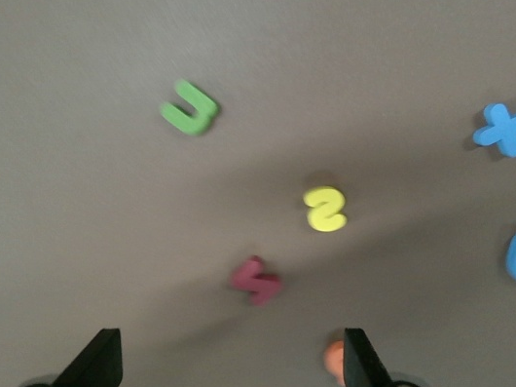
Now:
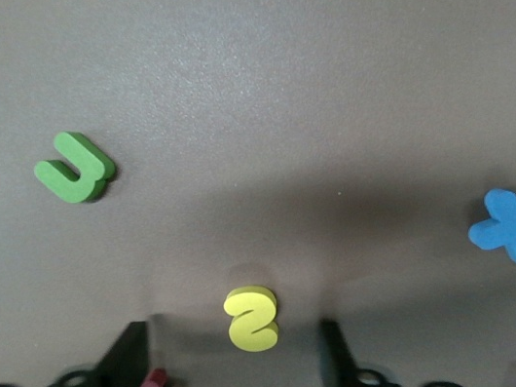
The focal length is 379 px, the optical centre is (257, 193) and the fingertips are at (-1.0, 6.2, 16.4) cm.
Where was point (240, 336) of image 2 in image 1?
[318, 221]
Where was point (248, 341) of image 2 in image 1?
[324, 224]
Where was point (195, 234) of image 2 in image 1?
[279, 152]
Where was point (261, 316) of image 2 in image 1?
[333, 205]
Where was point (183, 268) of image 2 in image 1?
[271, 178]
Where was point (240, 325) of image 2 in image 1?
[317, 213]
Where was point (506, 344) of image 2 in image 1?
[499, 213]
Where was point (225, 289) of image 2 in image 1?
[302, 190]
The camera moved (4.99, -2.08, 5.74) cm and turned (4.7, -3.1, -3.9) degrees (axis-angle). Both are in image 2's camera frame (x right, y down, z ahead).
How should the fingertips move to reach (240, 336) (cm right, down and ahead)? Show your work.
Match in image 1: (318, 221)
Lens distortion: small
Without the rotation = (318, 221) rotated by (-4.7, 3.1, 3.9) degrees = (337, 258)
Disparity in x = 337 - 240 = 97 px
Pixels from centre = 337 - 257 = 80 px
Depth = (focal length * move right - pixels from centre * move ahead) / disparity = (379 * 4.99 - 80 * 5.74) / 97 = (1891.21 - 459.2) / 97 = 1432.01 / 97 = 14.8 cm
Right of the camera = (x - centre x) * depth / focal length = (240 - 257) * 14.8 / 379 = -0.7 cm
Down from the camera = (y - centre y) * depth / focal length = (336 - 193) * 14.8 / 379 = 5.6 cm
From the fingertips = (right, down, depth) - fingertips = (-0.7, 5.6, 14.8) - (-1.0, 6.2, 16.4) = (0.3, -0.6, -1.6) cm
If I closed now, would that point be between the fingertips? yes
